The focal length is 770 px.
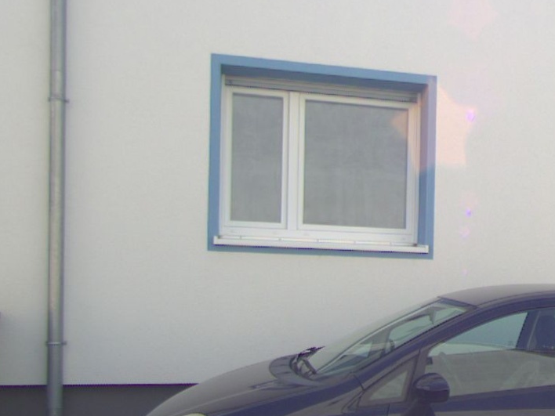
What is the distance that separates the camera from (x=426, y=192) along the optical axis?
622 centimetres

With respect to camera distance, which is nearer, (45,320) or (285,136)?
(45,320)

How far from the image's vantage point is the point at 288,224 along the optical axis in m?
6.48

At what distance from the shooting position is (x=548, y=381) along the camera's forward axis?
12.2 ft

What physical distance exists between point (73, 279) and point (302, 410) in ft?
9.51

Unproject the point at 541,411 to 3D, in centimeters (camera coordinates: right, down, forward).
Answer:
(129, 96, 359)

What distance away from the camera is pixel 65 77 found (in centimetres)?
617

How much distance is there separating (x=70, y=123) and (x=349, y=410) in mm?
3442

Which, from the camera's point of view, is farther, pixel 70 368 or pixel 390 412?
pixel 70 368

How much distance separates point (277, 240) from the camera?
6124 mm

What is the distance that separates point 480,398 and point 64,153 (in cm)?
370

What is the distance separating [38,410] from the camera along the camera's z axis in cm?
611

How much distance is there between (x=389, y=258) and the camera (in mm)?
6140

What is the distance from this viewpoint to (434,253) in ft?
20.2

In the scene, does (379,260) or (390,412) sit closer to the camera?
(390,412)

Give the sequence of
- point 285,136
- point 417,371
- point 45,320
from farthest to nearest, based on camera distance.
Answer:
point 285,136 > point 45,320 > point 417,371

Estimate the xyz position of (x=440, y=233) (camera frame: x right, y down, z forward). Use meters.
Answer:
(1.30, 0.18, 6.15)

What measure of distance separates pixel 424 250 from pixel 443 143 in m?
0.85

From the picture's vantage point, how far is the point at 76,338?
19.8 feet

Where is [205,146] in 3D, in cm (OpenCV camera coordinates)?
(-49, -43, 620)

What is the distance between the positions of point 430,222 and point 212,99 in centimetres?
190

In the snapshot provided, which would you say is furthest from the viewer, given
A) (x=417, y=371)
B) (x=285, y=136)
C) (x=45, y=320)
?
(x=285, y=136)

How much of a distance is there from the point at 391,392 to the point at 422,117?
3064mm
